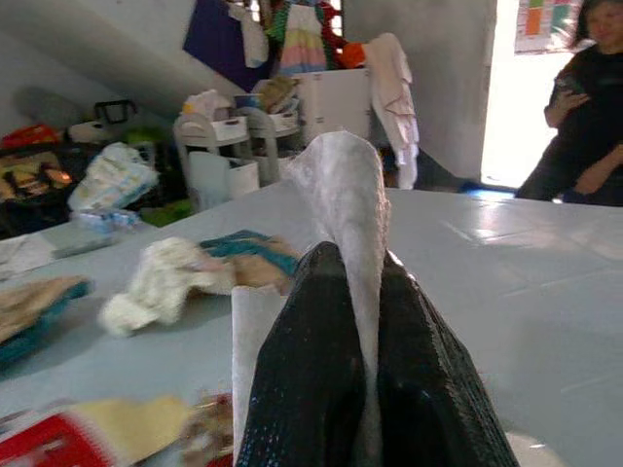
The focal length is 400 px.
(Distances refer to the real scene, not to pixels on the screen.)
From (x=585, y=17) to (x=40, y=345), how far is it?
183.2 cm

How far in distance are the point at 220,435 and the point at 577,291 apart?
0.360m

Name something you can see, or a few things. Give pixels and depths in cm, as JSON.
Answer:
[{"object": "white tissue", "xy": [340, 194], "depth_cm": 8.4}]

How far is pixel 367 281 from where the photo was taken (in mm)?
67

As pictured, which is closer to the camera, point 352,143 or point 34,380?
point 352,143

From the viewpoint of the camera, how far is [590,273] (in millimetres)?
416

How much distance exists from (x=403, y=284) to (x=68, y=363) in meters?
0.359

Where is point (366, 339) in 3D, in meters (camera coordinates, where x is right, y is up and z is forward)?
(0.009, -0.017, 0.061)

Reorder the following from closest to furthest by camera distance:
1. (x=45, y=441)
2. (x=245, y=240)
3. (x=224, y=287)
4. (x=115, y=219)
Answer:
(x=45, y=441)
(x=224, y=287)
(x=245, y=240)
(x=115, y=219)

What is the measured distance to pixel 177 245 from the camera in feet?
1.332

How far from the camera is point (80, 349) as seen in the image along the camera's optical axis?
35.1 cm

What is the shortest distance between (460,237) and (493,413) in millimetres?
505

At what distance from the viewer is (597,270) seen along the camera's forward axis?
1.385 ft

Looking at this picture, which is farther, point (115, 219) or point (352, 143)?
point (115, 219)

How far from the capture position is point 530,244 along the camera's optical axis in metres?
0.496

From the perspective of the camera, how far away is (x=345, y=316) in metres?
0.063

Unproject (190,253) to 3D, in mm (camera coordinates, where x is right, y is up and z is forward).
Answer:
(-115, -27, 391)

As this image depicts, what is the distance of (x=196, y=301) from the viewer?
1.354ft
